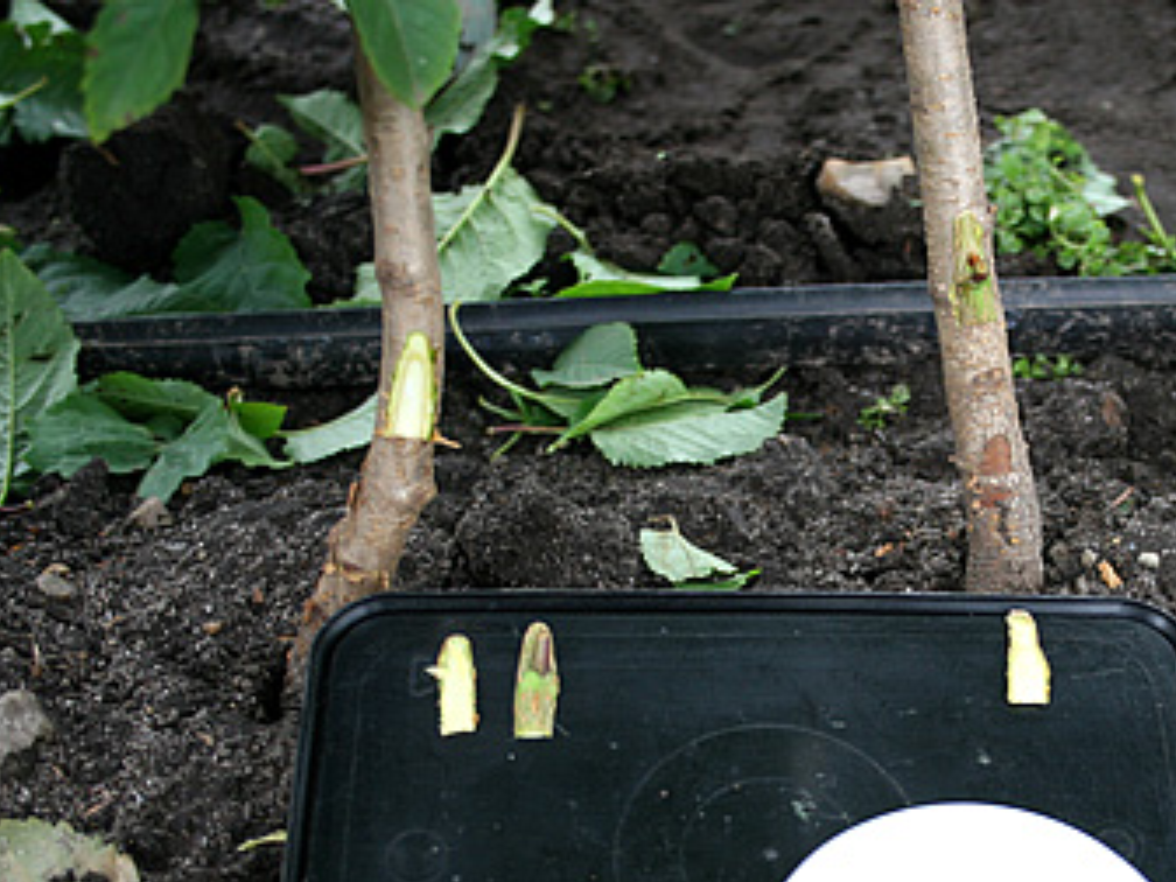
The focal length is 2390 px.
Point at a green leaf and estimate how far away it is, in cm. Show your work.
Position in the image: (691, 435)
Edges: (596, 446), (782, 421)
Span in the image = √((782 - 596)² + (446 - 421)²) = 188 px
True span ≈ 6.4 cm
Depth = focal length · true span / span in the image = 2390 · 6.4 / 188 = 81.4 cm
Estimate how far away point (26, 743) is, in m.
0.68
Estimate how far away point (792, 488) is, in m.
0.79
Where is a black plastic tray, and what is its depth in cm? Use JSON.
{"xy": [691, 831], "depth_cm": 64.7}
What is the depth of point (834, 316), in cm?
84.9
